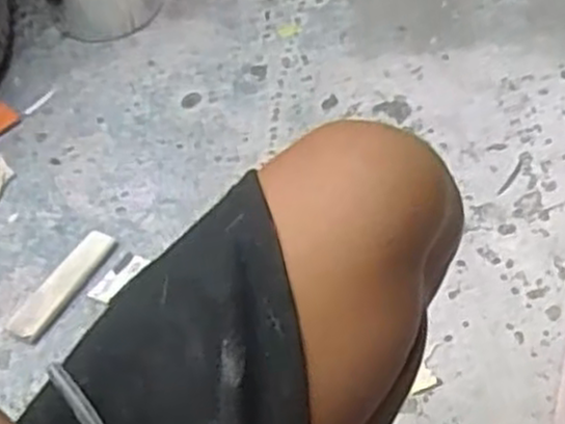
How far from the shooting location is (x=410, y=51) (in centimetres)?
114.1

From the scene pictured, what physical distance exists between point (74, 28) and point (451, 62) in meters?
0.561

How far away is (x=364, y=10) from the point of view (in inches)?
47.73

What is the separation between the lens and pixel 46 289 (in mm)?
941

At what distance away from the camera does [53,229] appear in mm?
1010

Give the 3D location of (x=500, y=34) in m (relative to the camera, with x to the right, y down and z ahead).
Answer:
(0.310, -0.252, 1.149)

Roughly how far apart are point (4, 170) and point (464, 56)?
2.065 ft

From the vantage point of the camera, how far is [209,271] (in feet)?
1.354

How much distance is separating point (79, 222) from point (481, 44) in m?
0.599

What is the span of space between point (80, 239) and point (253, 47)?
38.3 centimetres

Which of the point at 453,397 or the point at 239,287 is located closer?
the point at 239,287

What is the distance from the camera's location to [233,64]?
1156mm

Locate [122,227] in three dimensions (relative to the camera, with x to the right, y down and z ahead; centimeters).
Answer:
(-19.2, 1.9, 99.4)

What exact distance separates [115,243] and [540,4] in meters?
0.708

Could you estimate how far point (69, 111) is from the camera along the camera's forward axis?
3.680 ft

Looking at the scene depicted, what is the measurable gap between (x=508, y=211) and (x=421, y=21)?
0.363 m

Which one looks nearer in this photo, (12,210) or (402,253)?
(402,253)

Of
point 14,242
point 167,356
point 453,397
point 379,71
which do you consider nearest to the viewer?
point 167,356

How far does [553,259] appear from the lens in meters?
0.894

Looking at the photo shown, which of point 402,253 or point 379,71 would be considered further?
point 379,71

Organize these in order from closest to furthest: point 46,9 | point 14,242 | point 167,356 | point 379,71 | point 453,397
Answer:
point 167,356 → point 453,397 → point 14,242 → point 379,71 → point 46,9

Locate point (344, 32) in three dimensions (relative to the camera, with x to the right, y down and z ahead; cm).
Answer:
(9.1, -25.8, 118.7)

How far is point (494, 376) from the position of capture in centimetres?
81.5
